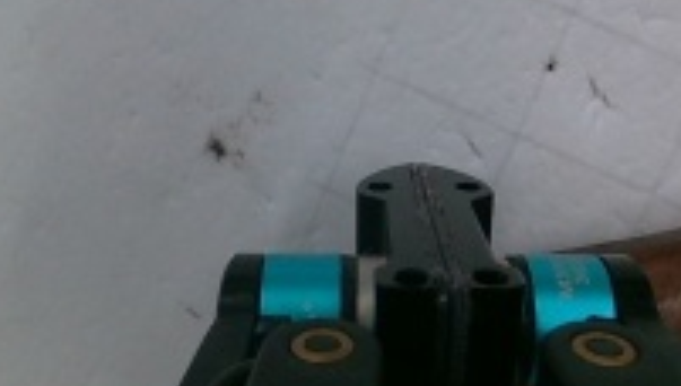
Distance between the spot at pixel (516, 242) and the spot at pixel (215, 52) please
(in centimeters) 5.6
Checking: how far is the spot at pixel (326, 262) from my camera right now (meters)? 0.076
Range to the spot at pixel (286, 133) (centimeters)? 11.5
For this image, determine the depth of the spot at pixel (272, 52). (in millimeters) 112
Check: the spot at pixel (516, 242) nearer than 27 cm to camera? Yes
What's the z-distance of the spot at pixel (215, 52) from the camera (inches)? 4.4
